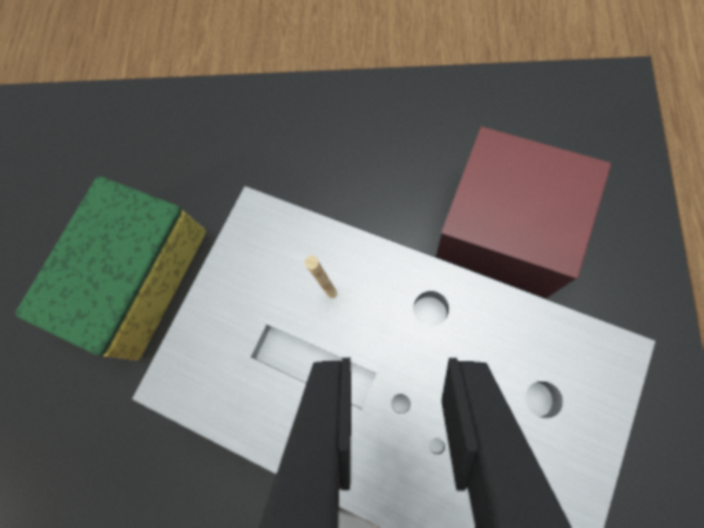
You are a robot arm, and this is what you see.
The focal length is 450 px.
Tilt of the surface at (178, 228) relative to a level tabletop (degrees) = 89
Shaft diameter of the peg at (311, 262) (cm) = 0.5
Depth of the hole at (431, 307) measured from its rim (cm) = 1.5
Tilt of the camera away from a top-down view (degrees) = 17
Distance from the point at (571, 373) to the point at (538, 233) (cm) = 6.8
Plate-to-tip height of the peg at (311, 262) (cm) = 4.8
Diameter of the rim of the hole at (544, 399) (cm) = 1.4
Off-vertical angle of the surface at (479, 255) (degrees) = 0
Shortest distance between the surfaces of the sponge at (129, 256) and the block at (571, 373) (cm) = 4.4
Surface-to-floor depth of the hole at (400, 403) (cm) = 1.2
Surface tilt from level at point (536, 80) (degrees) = 0
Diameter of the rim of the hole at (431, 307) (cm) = 1.6
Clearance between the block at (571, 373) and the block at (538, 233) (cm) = 1.9
